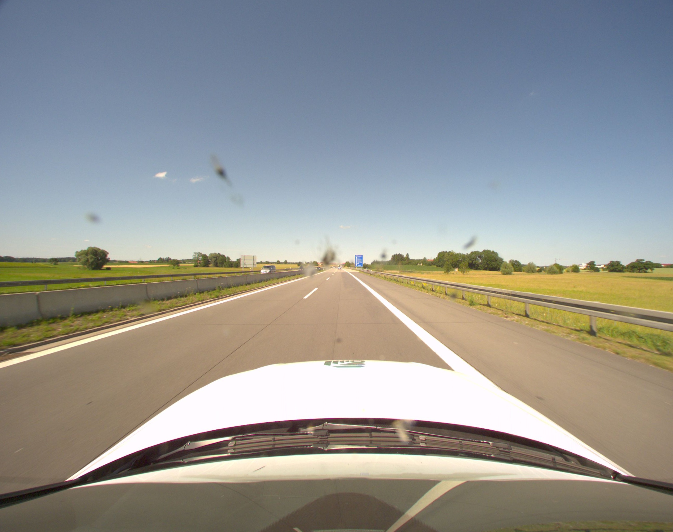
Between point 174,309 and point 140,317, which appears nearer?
point 140,317

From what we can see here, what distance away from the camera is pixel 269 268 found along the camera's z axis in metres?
51.1

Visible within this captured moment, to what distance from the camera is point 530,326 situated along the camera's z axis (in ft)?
20.3

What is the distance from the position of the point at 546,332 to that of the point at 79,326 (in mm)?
11159

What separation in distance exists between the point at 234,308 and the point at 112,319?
3.44 m

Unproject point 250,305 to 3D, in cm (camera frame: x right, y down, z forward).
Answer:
(-365, 164, 1013)

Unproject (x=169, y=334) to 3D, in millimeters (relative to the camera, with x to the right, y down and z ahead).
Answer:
(-3974, 1611, 5827)

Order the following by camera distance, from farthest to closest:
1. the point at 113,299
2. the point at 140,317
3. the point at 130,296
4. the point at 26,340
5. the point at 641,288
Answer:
the point at 641,288
the point at 130,296
the point at 113,299
the point at 140,317
the point at 26,340

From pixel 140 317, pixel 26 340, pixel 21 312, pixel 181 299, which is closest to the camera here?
pixel 26 340

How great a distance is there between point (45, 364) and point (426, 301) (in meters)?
10.8

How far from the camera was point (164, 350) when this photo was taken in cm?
469

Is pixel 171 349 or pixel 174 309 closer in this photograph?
pixel 171 349

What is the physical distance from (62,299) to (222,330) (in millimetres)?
5070

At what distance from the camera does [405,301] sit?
425 inches

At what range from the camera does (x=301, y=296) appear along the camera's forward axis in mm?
13277

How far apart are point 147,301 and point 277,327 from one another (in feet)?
22.6

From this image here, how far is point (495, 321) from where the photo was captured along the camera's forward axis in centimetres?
665

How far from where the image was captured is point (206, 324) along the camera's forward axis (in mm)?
7012

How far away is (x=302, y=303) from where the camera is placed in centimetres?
1053

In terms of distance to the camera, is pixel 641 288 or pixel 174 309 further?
pixel 641 288

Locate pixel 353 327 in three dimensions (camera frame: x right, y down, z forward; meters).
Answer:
(0.30, 1.55, 6.24)

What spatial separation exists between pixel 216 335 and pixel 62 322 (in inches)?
179

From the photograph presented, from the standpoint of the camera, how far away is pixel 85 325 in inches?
259
